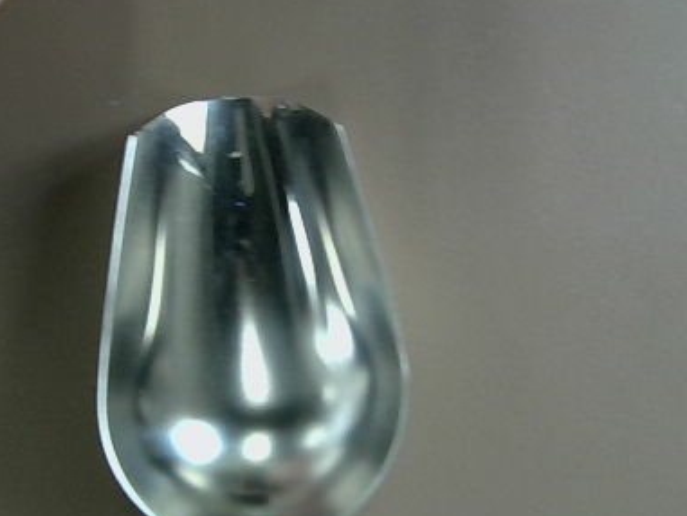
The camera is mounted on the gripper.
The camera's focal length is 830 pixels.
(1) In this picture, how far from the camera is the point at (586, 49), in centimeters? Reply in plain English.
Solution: 29.8 cm, roughly.
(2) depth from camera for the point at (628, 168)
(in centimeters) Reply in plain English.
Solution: It's about 30.4 cm away.
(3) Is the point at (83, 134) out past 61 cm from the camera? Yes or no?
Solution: No
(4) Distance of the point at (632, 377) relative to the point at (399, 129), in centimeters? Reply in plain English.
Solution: The distance is about 12.7 cm.
